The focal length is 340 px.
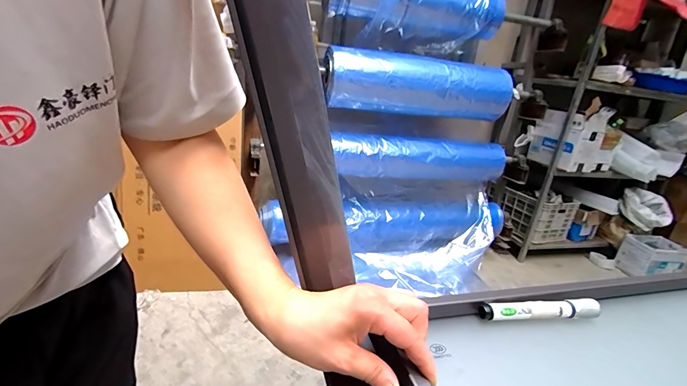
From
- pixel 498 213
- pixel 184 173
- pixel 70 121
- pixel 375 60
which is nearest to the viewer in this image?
pixel 70 121

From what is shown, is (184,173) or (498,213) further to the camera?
(498,213)

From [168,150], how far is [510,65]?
2626mm

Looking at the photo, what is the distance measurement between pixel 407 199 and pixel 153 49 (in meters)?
1.828

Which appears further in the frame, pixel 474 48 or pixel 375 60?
pixel 474 48

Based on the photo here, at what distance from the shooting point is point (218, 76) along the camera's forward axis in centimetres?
28.9

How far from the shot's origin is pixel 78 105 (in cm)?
20.8

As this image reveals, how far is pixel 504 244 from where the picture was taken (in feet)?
7.948

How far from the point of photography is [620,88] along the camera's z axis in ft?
6.720

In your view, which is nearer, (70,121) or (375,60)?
(70,121)

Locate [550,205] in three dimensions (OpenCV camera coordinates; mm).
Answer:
(1353, 83, 2256)

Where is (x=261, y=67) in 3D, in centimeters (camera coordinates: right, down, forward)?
(-5.5, -8.3, 22.8)

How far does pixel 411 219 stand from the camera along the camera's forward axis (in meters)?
2.029

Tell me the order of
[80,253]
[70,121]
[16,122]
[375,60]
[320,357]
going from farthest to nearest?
[375,60] > [80,253] > [320,357] > [70,121] > [16,122]

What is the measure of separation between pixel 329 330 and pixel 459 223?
2028 mm

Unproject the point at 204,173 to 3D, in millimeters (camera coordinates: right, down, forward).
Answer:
(-119, -17, 294)

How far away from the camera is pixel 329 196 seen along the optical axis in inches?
11.07

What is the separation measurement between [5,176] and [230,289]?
158 millimetres

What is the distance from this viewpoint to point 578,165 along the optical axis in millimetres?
2127

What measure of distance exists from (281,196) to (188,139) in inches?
4.17

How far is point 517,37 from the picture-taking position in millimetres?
2250

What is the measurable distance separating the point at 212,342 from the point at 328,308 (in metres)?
1.340

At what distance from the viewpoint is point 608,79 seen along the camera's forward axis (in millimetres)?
2043
